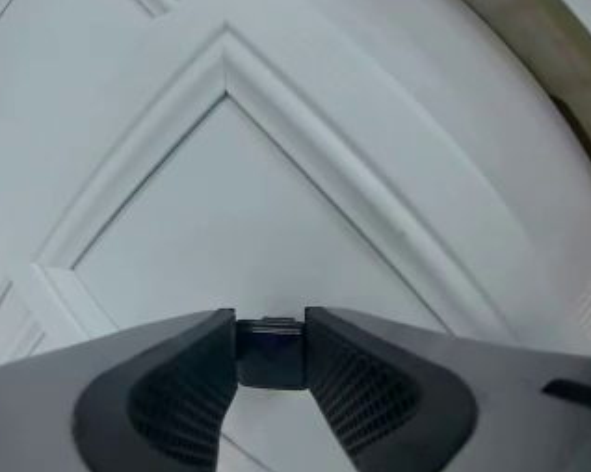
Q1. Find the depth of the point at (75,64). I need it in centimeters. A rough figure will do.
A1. The point at (75,64) sits about 15 centimeters away.

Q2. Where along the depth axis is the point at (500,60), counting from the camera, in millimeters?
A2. It's roughly 142 millimeters from the lens.

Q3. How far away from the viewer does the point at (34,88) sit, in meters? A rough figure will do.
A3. That's 0.15 meters.

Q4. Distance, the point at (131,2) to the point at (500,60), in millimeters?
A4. About 269 millimeters, straight-line.

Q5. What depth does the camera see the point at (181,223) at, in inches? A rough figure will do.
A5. It's 7 inches away.

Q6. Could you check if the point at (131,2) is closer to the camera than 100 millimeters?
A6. no

